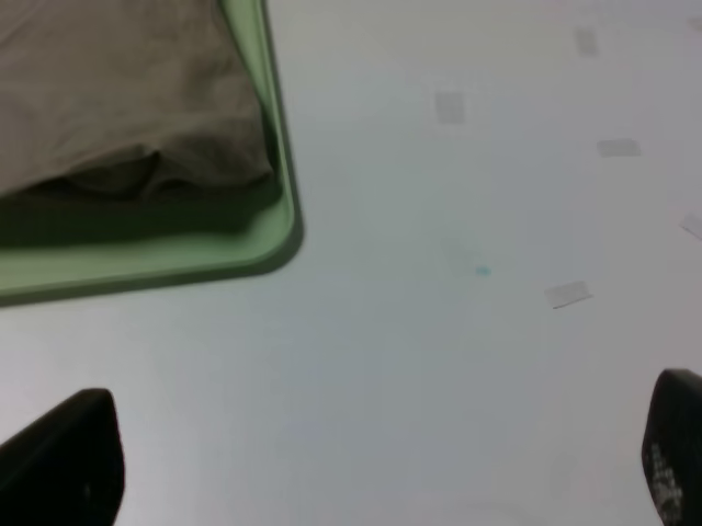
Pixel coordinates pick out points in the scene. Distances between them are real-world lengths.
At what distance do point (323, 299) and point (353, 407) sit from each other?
67 millimetres

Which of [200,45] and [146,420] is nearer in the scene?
[146,420]

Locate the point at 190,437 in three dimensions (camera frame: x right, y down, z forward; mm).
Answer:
(-82, 90, 342)

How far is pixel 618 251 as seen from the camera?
418 millimetres

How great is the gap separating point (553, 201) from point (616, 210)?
1.61 inches

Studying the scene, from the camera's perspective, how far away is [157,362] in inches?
14.25

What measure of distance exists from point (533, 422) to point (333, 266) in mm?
142

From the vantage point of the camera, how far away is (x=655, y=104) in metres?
0.484

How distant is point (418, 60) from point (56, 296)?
11.63 inches

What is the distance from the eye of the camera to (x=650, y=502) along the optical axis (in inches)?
13.40

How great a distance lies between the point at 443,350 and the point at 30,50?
31.3 centimetres

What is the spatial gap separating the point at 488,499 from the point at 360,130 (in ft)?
0.814

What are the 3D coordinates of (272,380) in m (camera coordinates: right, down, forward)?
(-0.042, 0.065, 0.361)

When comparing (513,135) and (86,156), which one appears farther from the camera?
(513,135)

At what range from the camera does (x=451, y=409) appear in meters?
0.360

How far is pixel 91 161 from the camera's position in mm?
363

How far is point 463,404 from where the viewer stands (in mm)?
362

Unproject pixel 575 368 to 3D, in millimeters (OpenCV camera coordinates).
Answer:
(126, 61, 377)

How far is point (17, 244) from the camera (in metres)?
0.391

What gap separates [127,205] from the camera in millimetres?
410

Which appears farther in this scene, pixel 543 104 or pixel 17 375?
pixel 543 104
